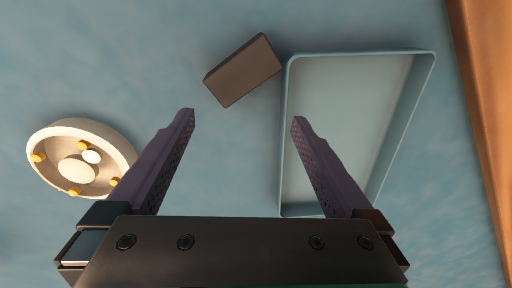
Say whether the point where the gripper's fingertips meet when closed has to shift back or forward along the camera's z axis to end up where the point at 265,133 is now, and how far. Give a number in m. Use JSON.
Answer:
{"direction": "forward", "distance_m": 0.079}

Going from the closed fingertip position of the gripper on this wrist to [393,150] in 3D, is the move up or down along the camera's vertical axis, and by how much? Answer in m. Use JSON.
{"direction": "down", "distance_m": 0.027}

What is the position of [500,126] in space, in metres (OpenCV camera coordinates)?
(0.292, -0.021, 0.236)

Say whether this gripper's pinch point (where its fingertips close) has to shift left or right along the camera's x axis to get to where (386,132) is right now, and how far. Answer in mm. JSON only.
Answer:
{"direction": "right", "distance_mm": 174}

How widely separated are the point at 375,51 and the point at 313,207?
21.9 centimetres

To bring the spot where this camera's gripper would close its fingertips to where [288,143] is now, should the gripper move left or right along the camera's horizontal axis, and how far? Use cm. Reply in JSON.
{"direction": "right", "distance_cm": 5.1}

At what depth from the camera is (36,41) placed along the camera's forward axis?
18.0cm

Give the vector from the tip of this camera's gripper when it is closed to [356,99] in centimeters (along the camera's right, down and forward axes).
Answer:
(12.5, -3.2, 6.0)

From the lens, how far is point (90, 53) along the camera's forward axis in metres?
0.19

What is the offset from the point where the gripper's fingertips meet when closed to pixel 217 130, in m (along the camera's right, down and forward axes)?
(-0.037, 0.003, 0.072)

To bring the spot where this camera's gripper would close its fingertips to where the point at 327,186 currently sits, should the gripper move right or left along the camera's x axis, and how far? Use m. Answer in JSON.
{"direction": "right", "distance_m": 0.046}

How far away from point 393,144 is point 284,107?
0.486 feet

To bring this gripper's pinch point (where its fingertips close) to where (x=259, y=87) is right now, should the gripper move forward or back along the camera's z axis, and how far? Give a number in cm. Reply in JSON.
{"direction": "forward", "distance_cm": 4.8}

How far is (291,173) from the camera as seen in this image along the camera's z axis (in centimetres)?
27.9

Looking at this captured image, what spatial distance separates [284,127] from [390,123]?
0.453 feet

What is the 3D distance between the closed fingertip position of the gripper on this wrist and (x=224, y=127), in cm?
7.6

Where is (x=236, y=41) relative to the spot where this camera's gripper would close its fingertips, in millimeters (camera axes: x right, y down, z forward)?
(-9, -79, 23)

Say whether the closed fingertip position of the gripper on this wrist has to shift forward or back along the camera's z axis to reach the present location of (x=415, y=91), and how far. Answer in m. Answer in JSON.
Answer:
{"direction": "forward", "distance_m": 0.037}

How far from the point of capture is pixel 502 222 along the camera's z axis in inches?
13.61

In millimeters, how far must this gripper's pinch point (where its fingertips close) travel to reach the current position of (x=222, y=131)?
80
